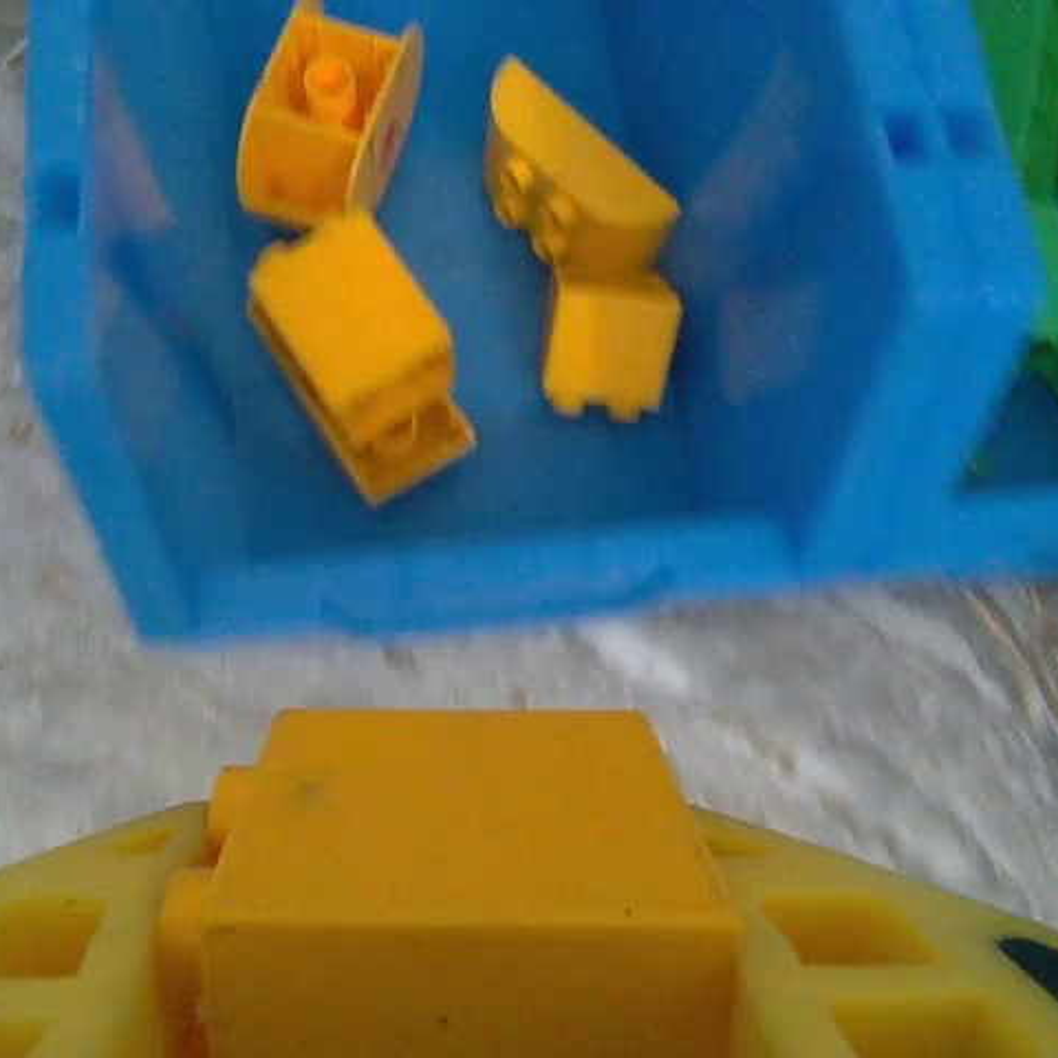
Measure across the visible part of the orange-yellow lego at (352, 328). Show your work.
True size: about 6.4 cm
Opposite edges: (299, 241), (438, 469)
Size in pixels = sqrt((438 - 299)^2 + (469 - 241)^2) = 267 px
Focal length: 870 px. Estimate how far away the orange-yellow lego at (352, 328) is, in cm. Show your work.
Distance from the camera = focal length * true size / size in pixels = 870 * 6.4 / 267 = 20.9 cm
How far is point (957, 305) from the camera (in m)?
0.137
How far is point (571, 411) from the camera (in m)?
0.240
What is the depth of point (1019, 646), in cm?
23.7
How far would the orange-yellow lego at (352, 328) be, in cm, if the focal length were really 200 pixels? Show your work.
Distance from the camera = focal length * true size / size in pixels = 200 * 6.4 / 267 = 4.8 cm
